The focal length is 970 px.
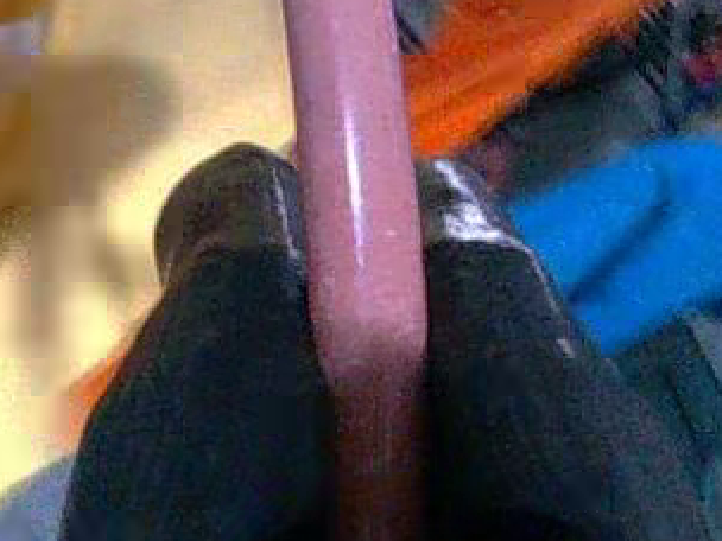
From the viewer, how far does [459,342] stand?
0.219 feet

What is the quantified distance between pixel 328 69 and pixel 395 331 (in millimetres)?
19

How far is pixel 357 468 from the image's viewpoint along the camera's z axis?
0.07m

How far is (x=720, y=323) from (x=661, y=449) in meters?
1.05

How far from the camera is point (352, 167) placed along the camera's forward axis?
0.225ft

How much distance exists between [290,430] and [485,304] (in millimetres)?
18

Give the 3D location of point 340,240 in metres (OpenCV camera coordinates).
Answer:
(-0.001, -0.002, 0.068)

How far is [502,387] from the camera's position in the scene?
0.207 ft

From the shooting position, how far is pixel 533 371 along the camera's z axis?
0.208ft

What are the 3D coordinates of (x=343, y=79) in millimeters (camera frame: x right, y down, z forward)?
(-1, -14, 69)

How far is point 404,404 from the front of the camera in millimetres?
67

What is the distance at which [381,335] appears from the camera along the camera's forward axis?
6.7 centimetres

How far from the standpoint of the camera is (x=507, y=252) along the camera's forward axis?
0.07 metres

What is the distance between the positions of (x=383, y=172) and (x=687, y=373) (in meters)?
0.98

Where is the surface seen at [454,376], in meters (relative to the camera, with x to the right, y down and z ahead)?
(0.006, 0.007, 0.065)

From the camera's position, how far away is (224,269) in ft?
0.23
